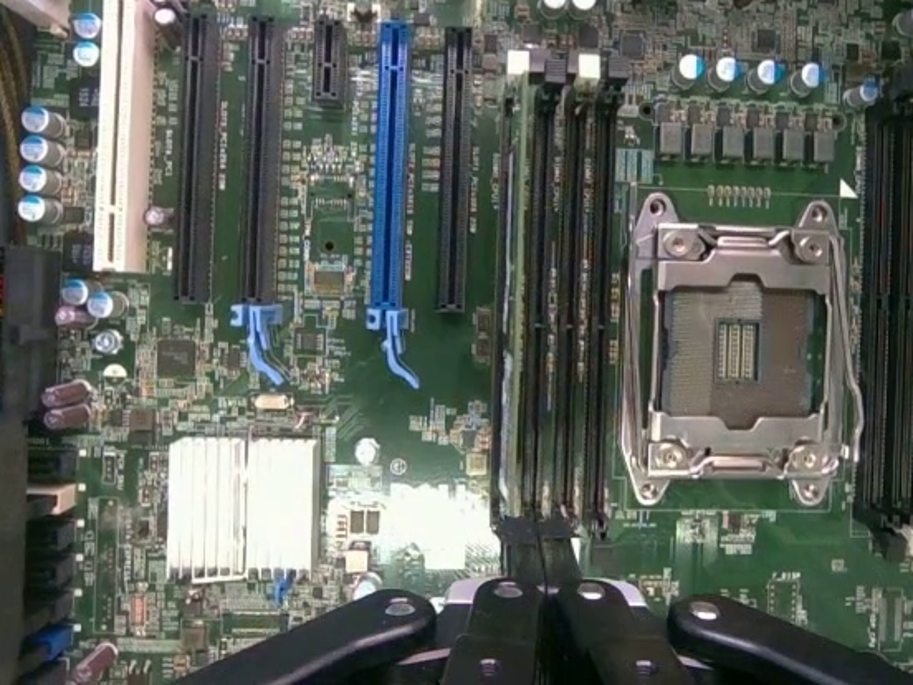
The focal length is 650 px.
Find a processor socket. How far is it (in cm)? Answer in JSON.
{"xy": [738, 384], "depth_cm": 21.8}
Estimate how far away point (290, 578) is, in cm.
21.1
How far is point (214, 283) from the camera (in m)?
0.210
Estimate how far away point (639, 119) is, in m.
0.219
